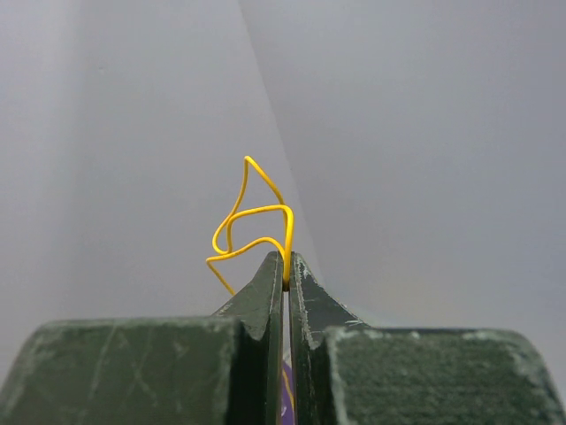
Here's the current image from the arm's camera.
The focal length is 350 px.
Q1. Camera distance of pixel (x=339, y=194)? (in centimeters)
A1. Roughly 73.9 cm from the viewpoint.

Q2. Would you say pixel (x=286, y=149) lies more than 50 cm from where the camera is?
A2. Yes

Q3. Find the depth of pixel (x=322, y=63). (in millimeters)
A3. About 605 mm.

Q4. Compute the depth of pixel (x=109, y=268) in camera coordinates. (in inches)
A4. 23.0 in from the camera.

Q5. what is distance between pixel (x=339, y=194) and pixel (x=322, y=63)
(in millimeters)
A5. Approximately 262 mm.

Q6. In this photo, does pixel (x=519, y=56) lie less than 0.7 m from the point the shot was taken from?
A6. Yes

